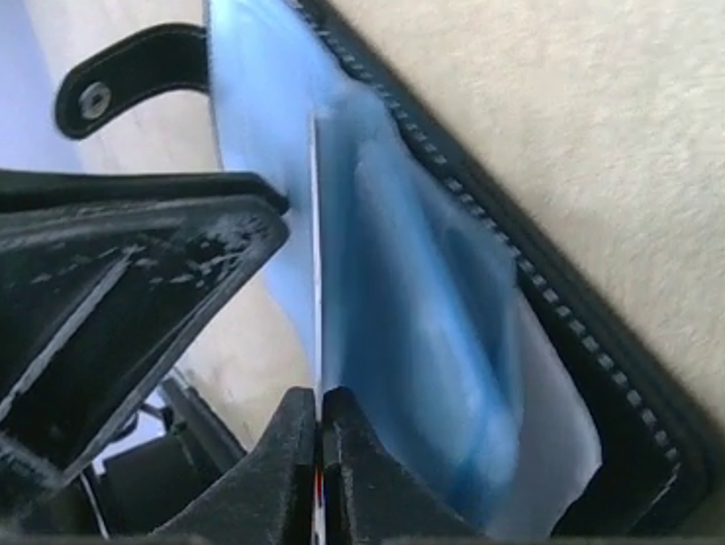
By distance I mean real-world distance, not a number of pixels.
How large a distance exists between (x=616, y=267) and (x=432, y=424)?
0.039 meters

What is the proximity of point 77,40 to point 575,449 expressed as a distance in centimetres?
41.7

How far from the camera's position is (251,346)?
30.9cm

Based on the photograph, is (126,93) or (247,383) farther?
(247,383)

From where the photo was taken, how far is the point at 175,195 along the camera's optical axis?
0.571 feet

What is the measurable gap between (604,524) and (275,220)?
3.83 inches

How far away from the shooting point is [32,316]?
16.9 centimetres

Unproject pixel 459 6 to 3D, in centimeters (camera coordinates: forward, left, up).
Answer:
(11.1, -1.3, 3.7)

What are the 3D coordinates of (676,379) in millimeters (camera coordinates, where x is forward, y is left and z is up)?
(95, -39, -13)

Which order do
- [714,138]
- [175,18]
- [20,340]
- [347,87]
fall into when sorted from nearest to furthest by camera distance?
[714,138], [347,87], [20,340], [175,18]

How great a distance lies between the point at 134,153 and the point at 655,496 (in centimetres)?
35.3

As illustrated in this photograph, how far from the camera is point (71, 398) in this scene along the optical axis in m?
0.180

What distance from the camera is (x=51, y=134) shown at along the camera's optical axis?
67.6 centimetres

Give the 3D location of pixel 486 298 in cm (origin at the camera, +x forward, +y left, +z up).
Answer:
(11.4, -1.8, -0.4)

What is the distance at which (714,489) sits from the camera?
0.307 feet

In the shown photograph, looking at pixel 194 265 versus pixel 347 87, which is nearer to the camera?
pixel 347 87

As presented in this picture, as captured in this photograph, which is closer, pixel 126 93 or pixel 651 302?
pixel 651 302

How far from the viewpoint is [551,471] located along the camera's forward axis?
0.359ft

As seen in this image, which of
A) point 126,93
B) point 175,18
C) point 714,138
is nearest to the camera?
point 714,138

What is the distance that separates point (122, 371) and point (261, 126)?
0.067m

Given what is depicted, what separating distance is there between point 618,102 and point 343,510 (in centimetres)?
5.6

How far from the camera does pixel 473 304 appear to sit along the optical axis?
0.383 feet

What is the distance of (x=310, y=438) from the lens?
114 mm
